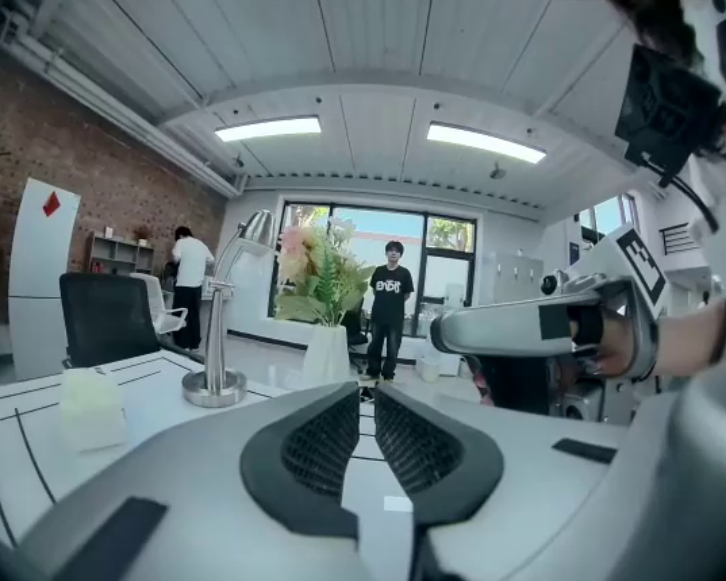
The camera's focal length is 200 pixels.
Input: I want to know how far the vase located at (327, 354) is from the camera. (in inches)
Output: 10.3 in
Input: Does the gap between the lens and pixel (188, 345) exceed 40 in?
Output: yes
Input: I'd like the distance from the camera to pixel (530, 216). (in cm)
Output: 286.6 cm
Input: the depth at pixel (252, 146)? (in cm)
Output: 227.3 cm
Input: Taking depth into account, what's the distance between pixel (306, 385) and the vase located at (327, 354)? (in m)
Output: 0.056 m
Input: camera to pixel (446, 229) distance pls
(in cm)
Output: 326.0 cm
